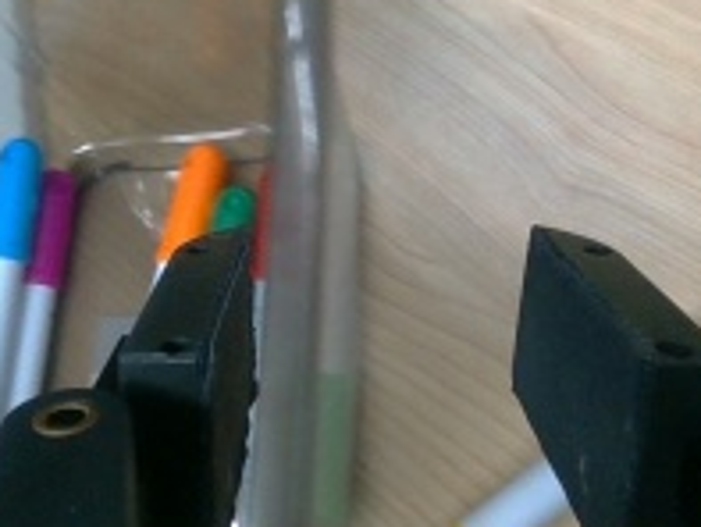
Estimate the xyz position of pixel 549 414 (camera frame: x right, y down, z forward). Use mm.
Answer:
(24, 18, 96)

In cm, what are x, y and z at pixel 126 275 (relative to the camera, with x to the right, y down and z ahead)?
(-8.4, 0.5, 28.5)

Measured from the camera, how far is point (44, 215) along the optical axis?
28.2 centimetres

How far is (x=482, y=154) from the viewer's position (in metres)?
0.274

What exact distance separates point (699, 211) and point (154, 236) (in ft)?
0.619

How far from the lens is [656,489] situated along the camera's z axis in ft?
0.251

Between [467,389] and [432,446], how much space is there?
0.070 feet

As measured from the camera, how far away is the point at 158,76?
0.313m

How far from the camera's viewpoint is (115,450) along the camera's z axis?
6.6 centimetres

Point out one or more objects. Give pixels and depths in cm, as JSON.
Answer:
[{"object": "box wall", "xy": [314, 190], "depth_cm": 14.2}]

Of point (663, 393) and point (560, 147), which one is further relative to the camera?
point (560, 147)

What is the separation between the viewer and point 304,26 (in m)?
0.151

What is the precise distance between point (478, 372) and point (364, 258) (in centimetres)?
5.5

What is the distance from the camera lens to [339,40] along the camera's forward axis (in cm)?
30.1

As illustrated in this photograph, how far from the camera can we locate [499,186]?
0.880 feet

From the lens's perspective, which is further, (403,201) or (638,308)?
(403,201)

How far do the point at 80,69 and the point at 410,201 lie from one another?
0.515 ft

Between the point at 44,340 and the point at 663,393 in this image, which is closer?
the point at 663,393
